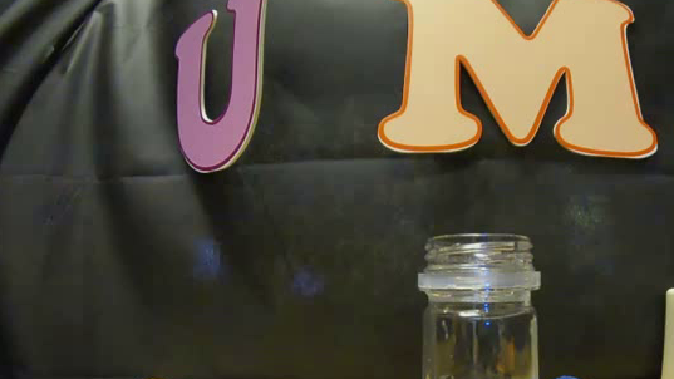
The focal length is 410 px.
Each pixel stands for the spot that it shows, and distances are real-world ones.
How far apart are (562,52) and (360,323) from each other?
0.470 meters

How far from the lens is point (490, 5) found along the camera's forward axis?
47.8 cm

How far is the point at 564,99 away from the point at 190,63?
557mm

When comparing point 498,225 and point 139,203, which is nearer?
point 498,225

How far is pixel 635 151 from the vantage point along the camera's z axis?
1.300 feet

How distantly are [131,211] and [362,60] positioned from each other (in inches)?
16.98

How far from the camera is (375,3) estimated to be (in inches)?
21.14

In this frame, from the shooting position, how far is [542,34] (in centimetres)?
45.3

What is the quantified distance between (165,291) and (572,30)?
27.97 inches

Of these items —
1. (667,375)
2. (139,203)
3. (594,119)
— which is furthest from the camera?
(139,203)

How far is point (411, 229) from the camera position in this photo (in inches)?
18.10

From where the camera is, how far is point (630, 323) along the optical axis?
354 mm

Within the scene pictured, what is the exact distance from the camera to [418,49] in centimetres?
48.8

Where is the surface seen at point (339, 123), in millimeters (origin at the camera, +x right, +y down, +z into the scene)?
(-1, -94, 507)

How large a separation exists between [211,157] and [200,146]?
0.033 m

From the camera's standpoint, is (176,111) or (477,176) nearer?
(477,176)

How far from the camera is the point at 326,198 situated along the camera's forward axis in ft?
1.630

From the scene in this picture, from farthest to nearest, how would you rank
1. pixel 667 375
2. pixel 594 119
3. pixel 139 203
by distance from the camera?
pixel 139 203, pixel 594 119, pixel 667 375

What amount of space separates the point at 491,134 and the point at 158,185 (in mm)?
479

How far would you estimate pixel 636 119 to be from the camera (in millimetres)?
400

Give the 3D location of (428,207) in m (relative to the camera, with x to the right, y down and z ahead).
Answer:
(0.106, 0.024, 0.459)

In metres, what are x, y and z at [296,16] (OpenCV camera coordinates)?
(-0.083, -0.300, 0.570)

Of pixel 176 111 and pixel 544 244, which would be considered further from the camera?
pixel 176 111
